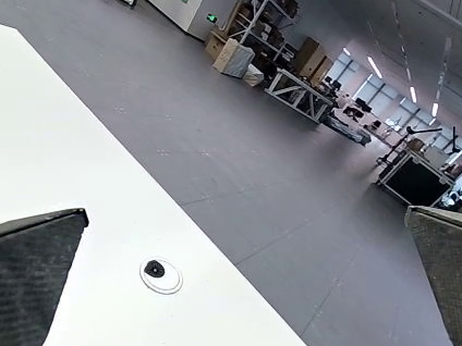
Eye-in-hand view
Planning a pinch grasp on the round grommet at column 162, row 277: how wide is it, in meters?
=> 0.061 m
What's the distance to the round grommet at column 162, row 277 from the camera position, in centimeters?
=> 44.1 cm
